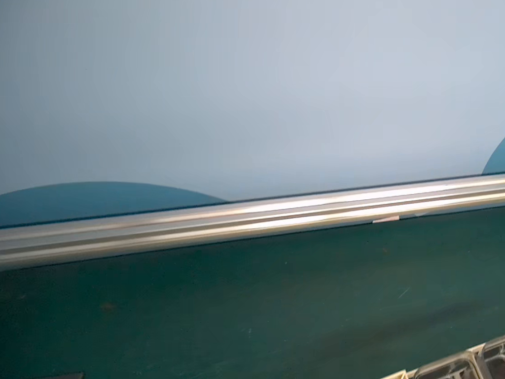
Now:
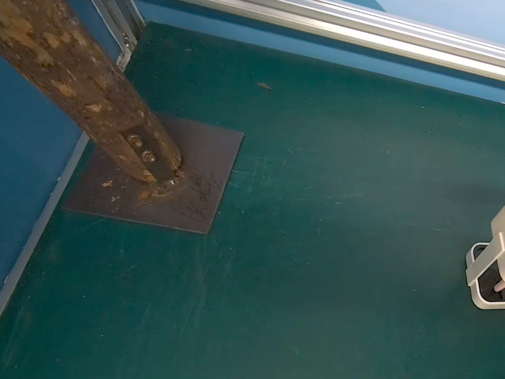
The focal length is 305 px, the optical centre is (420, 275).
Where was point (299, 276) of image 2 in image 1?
out of view
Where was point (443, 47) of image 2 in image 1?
[279, 213]
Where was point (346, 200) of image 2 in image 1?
out of view
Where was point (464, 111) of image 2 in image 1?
[332, 249]
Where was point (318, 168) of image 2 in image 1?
out of view
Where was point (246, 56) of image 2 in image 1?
[86, 278]
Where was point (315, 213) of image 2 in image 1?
out of view
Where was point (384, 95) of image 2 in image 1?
[241, 265]
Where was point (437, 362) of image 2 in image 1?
out of view
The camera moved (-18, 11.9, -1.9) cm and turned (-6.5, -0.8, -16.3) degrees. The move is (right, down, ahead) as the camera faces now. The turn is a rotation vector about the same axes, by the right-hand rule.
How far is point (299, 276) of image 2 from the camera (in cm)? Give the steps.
Match in image 1: out of view, so can't triangulate
Estimated depth ≈ 34.8 cm
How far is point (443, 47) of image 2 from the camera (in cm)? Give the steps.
Match in image 1: (279, 213)
Lens distortion: small, but non-square pixels can throw off triangulation
Estimated depth ≈ 41.9 cm
